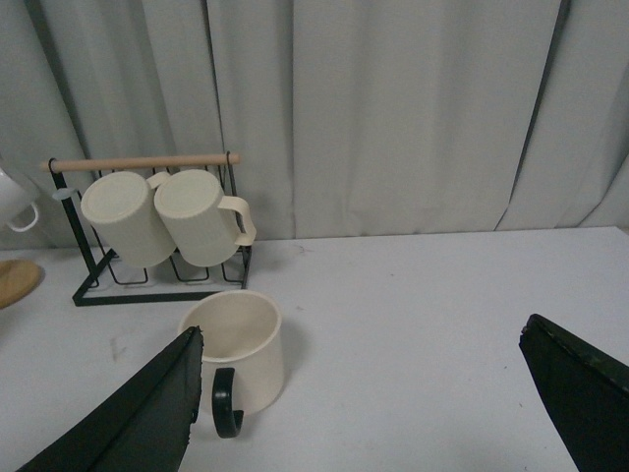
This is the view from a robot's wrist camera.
> Project the fingertip-to-cup at [239, 322] vector onto the approach axis: how long is it in mm?
238 millimeters
> For alignment with the cup at [239, 322], would you move the gripper left or right?
left
